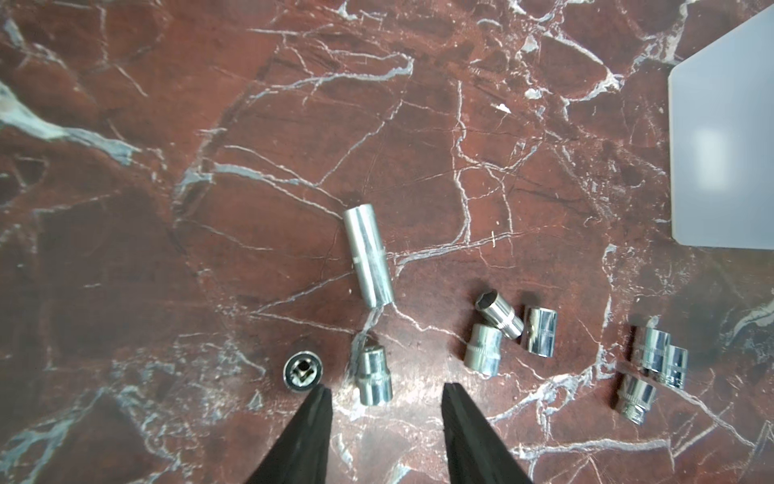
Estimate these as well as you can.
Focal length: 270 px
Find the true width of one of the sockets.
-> 1.6 centimeters
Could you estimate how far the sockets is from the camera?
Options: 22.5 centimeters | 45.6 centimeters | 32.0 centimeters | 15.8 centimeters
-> 15.8 centimeters
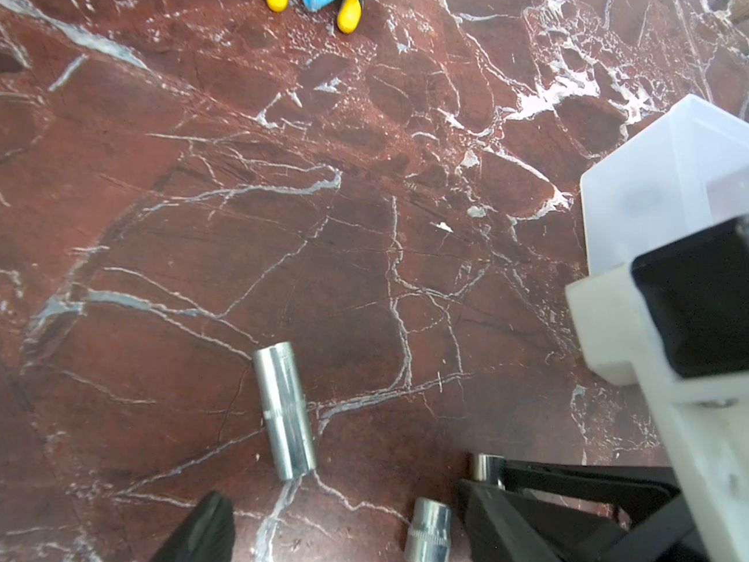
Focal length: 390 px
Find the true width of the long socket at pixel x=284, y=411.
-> 1.6 centimeters
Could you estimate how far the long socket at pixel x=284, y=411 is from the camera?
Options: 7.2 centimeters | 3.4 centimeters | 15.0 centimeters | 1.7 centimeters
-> 15.0 centimeters
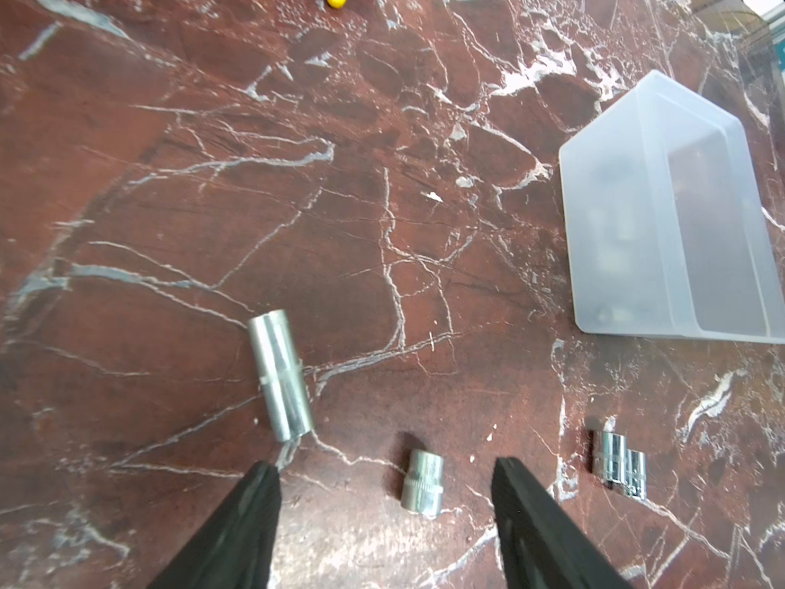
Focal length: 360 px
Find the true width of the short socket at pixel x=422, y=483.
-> 1.8 centimeters
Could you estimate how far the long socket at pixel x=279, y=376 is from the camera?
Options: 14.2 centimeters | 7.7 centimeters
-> 14.2 centimeters
